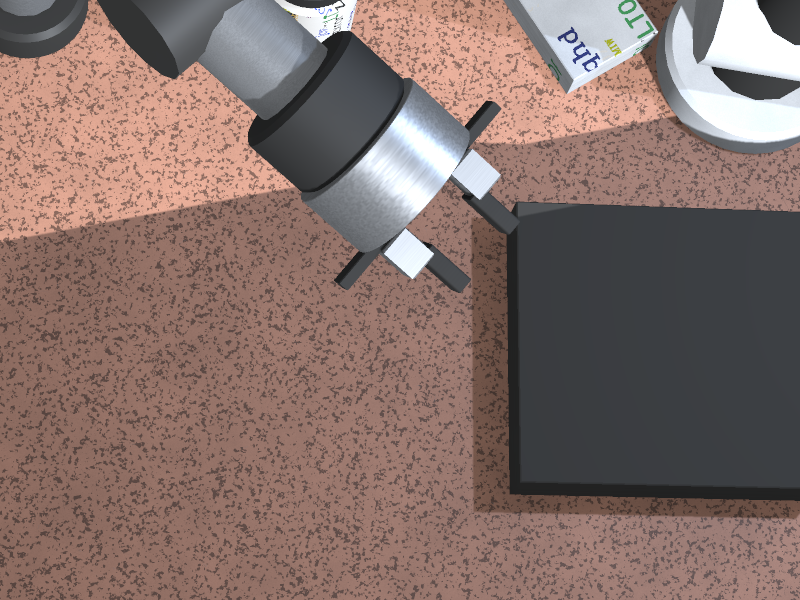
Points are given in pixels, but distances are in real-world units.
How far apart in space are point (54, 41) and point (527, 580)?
46.0 centimetres

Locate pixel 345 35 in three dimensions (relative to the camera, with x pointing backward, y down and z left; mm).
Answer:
(-1042, -126, 26)

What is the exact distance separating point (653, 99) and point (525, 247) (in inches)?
6.29

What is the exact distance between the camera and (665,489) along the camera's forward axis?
1.366m

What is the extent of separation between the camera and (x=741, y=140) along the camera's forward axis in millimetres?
1439

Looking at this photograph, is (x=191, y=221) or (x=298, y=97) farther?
(x=191, y=221)

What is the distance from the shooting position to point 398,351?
55.18 inches

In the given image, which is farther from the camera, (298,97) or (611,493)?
(611,493)

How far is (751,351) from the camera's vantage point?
138.2 cm

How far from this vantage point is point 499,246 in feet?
4.685

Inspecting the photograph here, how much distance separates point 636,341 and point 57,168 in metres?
0.388

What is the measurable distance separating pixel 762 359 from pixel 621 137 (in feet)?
0.604

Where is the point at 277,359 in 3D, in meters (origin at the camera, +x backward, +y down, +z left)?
(-1.392, 0.038, 0.078)

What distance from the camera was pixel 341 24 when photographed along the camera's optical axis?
4.496ft

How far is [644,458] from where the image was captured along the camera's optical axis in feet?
4.449

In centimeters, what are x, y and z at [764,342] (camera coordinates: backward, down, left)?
(-138.5, 2.7, -23.1)

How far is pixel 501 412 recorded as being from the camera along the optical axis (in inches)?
55.05

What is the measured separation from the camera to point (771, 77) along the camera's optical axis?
139.9 centimetres

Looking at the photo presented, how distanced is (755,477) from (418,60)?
35.5 cm

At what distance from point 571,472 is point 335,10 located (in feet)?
1.048
